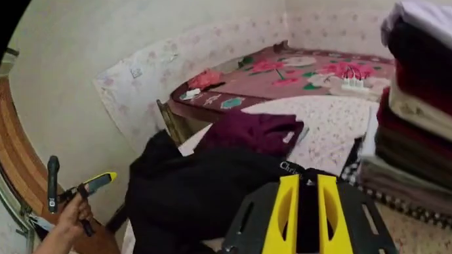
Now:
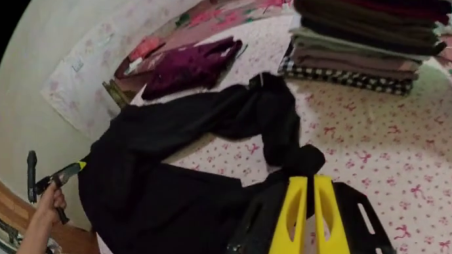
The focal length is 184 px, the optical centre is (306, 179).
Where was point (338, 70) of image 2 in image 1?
[398, 198]
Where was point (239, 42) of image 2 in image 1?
[301, 123]
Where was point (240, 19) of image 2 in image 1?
[301, 82]
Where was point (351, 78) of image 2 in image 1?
[408, 208]
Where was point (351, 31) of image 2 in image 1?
[424, 172]
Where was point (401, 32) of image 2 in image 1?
out of view
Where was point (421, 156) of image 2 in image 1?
out of view
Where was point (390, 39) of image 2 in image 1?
out of view
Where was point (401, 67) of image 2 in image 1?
out of view
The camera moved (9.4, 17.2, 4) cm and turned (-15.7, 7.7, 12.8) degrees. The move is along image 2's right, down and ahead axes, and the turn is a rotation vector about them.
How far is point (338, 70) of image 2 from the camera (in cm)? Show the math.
Match in image 1: (398, 198)
Lens distortion: too large to triangulate
Estimated depth ≈ 46.3 cm
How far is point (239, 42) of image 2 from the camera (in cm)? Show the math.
Match in image 1: (301, 123)
Lens distortion: too large to triangulate
Estimated depth ≈ 63.0 cm
